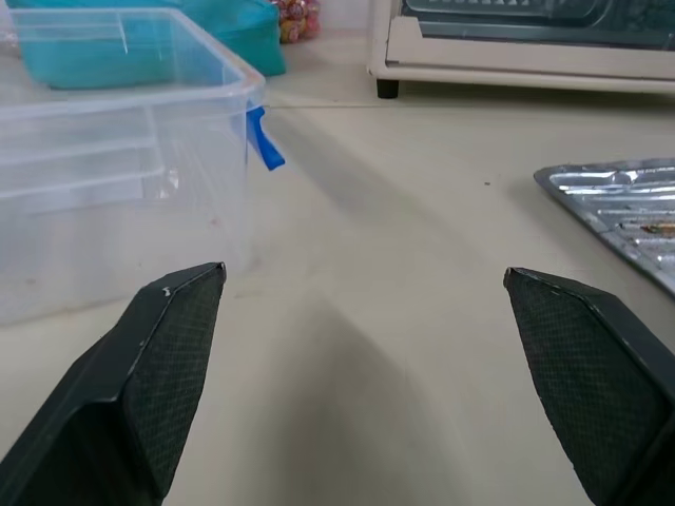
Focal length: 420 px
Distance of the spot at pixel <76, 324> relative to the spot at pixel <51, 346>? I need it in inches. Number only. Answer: 0.4
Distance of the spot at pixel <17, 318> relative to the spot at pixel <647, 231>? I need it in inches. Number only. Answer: 9.6
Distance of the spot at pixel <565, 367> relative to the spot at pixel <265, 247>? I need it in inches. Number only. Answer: 4.7
